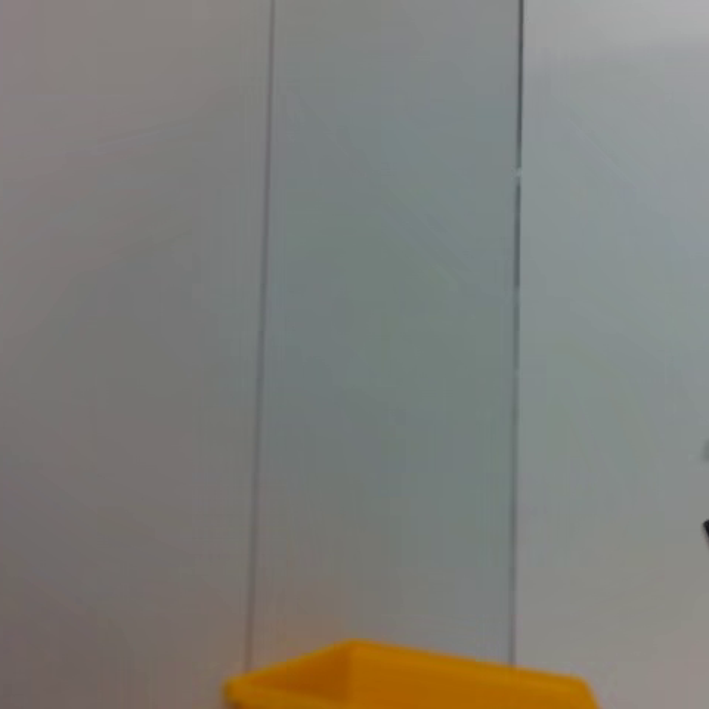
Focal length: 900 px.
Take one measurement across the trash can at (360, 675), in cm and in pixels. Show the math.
Physical size: about 19.6 cm
Edges: (248, 675), (551, 675)
Size in the image = 551 - 248 = 303 px
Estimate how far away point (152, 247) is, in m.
0.519
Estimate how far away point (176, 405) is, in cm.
53.1
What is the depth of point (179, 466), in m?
0.532
